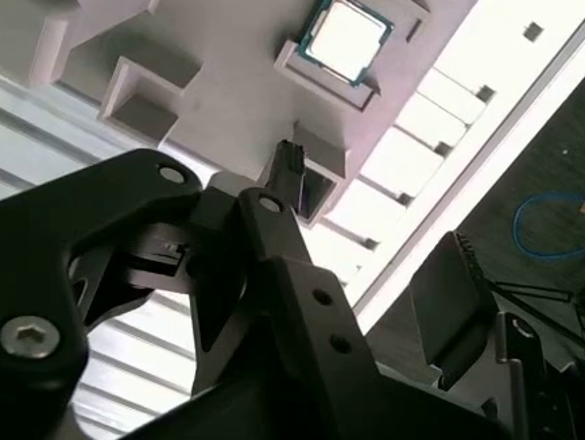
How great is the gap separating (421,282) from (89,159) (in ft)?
0.843

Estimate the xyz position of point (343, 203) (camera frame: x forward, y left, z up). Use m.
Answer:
(0.344, -0.033, 0.011)

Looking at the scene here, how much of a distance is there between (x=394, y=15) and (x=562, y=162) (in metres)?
1.094

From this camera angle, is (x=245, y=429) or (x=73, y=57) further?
(x=73, y=57)

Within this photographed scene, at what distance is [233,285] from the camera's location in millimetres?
108

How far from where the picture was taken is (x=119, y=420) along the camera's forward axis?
1.516ft

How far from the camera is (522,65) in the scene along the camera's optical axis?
0.961 ft

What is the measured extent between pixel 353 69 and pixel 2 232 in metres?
0.231

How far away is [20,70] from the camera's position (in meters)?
0.166

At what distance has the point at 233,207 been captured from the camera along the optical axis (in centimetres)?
11.6

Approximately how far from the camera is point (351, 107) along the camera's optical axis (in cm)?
29.3

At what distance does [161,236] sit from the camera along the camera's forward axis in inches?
4.12

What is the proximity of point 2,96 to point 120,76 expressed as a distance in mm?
104

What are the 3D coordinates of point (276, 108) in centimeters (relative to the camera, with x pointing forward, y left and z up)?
(30.9, 0.8, 6.3)

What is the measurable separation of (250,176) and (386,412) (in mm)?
268

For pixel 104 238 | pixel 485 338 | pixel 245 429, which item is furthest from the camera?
pixel 485 338

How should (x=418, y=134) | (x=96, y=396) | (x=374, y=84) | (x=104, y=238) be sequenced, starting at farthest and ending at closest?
(x=96, y=396) > (x=418, y=134) > (x=374, y=84) > (x=104, y=238)

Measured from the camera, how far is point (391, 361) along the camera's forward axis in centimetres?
155.4

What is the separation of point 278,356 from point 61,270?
0.111ft

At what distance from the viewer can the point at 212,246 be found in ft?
0.358

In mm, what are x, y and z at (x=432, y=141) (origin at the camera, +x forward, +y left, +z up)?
(320, -85, 48)

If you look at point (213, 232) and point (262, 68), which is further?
point (262, 68)

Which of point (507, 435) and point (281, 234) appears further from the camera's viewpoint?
point (281, 234)
